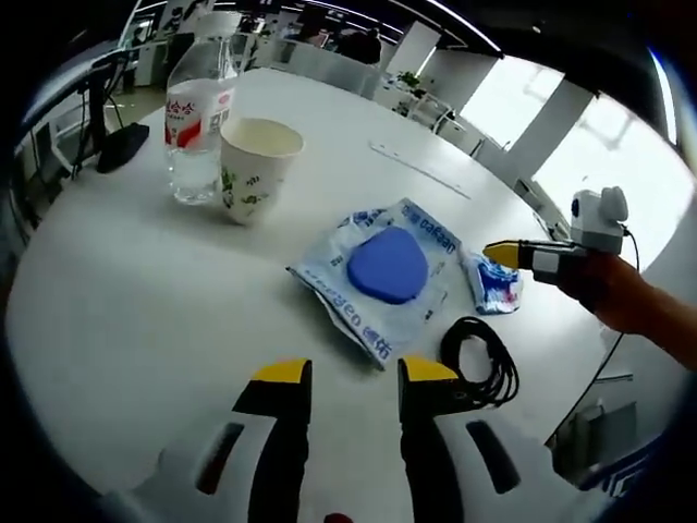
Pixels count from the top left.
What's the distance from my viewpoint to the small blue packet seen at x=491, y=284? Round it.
11 inches
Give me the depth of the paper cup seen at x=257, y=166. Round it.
5 inches
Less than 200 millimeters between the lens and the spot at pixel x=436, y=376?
yes
